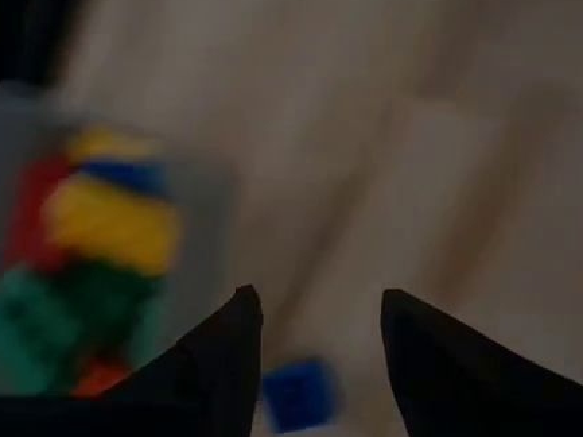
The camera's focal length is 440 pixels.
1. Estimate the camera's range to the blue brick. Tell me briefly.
It's roughly 9 inches from the lens.
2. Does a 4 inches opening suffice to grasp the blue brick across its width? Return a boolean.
True
